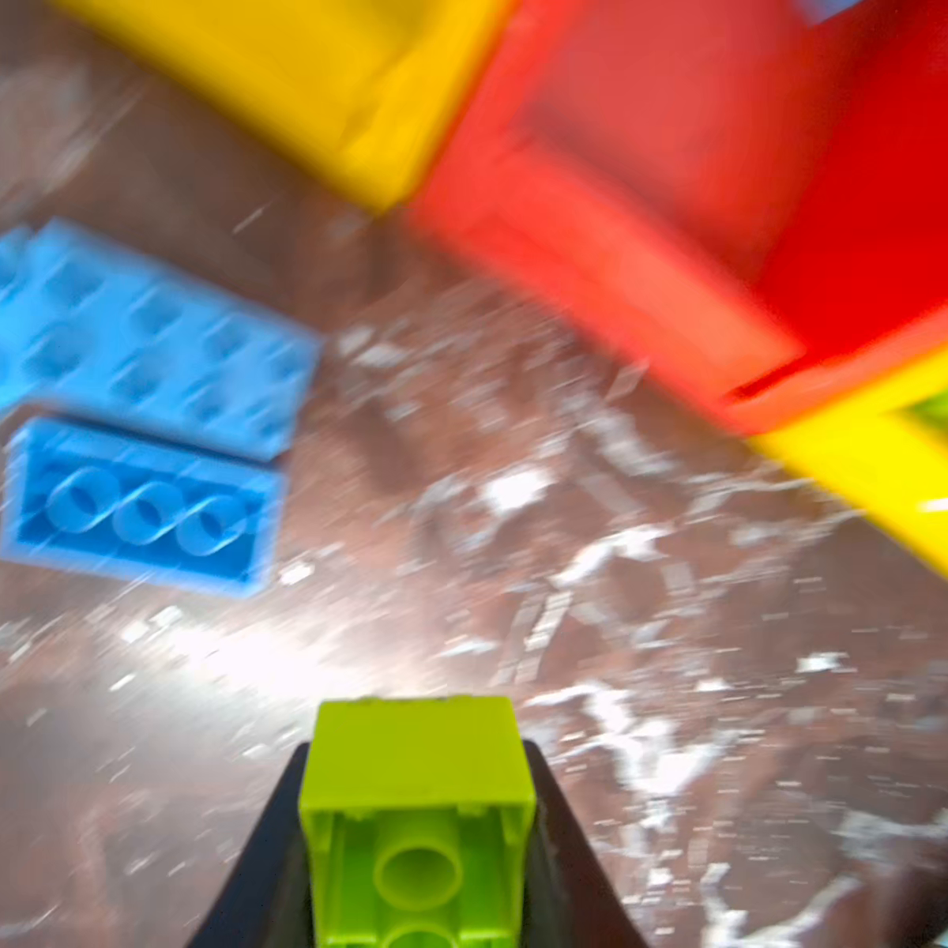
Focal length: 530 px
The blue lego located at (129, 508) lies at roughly 14 centimetres from the camera.
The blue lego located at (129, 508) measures 4 centimetres across.
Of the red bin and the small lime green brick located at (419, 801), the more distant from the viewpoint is the red bin.
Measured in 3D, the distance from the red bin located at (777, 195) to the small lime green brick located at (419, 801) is 20 centimetres.
